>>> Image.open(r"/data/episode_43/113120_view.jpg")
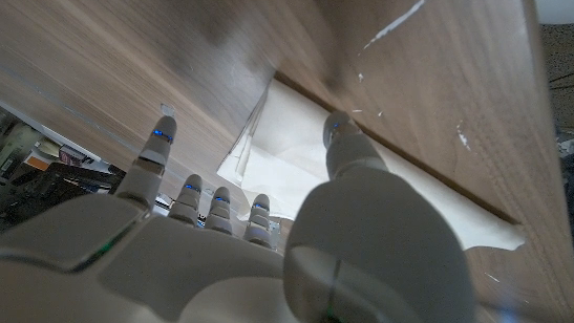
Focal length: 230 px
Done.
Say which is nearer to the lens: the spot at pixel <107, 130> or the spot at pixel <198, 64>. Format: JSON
{"answer": "spot at pixel <198, 64>"}

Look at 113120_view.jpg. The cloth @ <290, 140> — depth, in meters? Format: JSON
{"answer_m": 0.186}

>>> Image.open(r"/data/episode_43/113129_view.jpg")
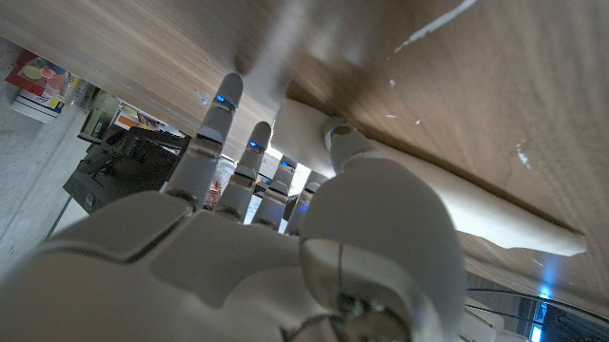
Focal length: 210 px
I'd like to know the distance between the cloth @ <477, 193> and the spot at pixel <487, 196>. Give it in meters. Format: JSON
{"answer_m": 0.009}

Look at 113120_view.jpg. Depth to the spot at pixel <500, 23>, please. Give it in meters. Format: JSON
{"answer_m": 0.106}

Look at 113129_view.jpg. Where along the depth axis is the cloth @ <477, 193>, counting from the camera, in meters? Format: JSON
{"answer_m": 0.139}

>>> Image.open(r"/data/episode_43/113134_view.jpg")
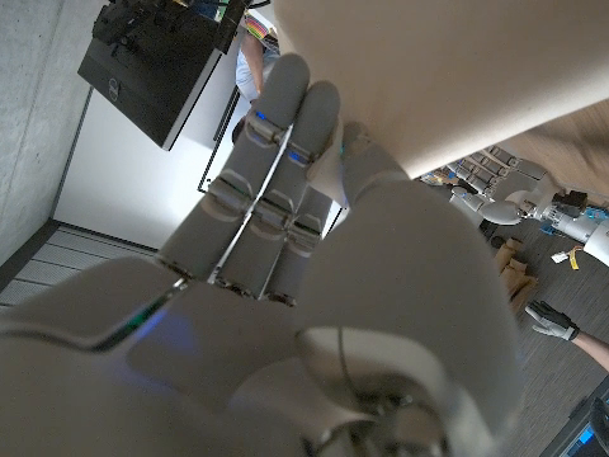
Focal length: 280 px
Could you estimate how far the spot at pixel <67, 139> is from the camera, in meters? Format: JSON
{"answer_m": 1.931}

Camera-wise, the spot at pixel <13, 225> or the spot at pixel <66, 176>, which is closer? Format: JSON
{"answer": "spot at pixel <13, 225>"}

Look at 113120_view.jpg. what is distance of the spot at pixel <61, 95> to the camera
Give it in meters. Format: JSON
{"answer_m": 0.316}

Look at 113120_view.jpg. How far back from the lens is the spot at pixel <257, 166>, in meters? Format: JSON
{"answer_m": 0.251}

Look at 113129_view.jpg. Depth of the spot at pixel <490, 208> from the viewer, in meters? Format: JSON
{"answer_m": 0.143}

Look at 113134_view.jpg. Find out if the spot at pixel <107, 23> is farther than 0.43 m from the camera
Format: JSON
{"answer": true}

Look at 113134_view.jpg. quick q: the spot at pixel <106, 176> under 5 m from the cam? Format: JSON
{"answer": true}

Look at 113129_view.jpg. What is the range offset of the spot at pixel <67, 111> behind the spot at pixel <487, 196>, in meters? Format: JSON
{"answer_m": 0.966}

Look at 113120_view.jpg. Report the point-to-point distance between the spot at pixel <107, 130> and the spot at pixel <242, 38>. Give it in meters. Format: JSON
{"answer_m": 0.358}

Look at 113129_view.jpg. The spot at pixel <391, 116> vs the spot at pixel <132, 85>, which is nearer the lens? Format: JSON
{"answer": "spot at pixel <391, 116>"}

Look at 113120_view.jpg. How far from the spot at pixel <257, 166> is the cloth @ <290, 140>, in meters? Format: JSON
{"answer_m": 0.076}

